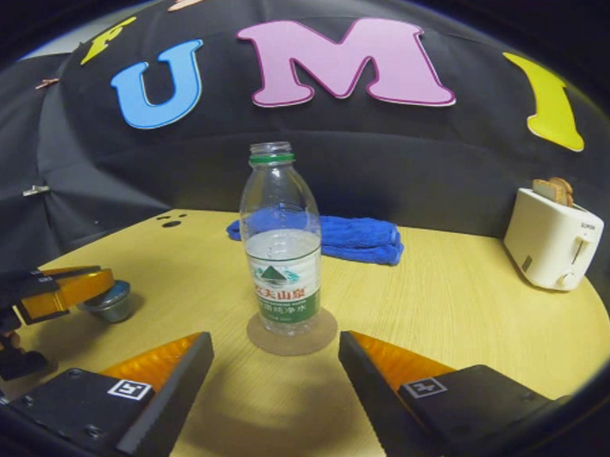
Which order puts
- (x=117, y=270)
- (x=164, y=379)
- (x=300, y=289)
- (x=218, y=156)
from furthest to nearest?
(x=218, y=156)
(x=117, y=270)
(x=300, y=289)
(x=164, y=379)

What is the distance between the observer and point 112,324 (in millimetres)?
258

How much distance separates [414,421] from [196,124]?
768mm

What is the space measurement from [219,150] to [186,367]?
666 millimetres

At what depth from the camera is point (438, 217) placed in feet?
1.91

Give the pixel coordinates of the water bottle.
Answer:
[282, 248]

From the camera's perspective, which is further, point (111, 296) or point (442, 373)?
point (111, 296)

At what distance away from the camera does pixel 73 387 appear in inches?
1.81

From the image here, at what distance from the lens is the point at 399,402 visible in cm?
6.9

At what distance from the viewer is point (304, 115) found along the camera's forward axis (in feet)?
1.84

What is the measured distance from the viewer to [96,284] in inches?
8.78

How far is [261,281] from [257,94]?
1.759 feet

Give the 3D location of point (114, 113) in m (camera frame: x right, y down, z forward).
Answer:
(-0.585, -0.465, 0.602)

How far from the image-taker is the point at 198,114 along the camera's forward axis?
1.992 feet

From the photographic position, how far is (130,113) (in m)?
0.61

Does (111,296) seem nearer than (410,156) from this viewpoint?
Yes

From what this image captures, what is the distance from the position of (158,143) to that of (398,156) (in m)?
0.66

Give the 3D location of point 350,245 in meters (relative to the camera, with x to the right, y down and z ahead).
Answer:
(0.078, 0.031, 0.443)
